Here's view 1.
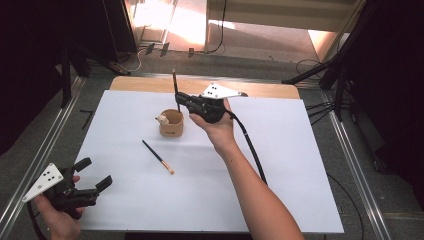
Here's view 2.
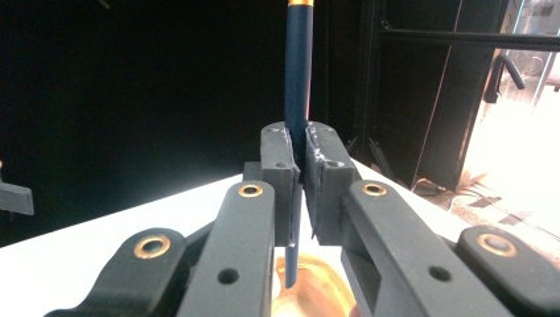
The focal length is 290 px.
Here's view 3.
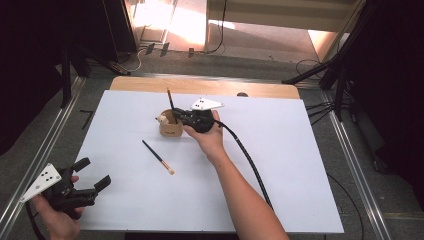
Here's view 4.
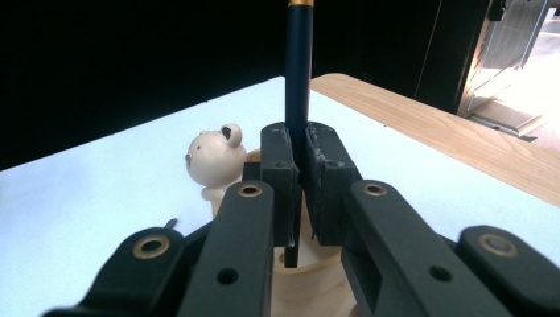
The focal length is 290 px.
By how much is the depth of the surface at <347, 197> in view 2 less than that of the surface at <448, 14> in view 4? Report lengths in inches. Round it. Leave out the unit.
38

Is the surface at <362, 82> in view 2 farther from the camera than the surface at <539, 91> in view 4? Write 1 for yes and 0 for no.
0

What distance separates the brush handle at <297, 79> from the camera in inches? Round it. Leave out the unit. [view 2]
4

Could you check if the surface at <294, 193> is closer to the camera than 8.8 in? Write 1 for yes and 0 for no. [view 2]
1

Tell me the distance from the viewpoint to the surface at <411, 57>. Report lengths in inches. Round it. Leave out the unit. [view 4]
46

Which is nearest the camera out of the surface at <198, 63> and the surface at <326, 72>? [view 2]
surface at <198, 63>

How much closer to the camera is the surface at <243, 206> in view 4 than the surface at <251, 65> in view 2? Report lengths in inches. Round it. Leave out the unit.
41

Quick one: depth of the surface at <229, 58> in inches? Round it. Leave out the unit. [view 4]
39

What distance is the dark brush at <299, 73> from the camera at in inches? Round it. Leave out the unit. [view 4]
4

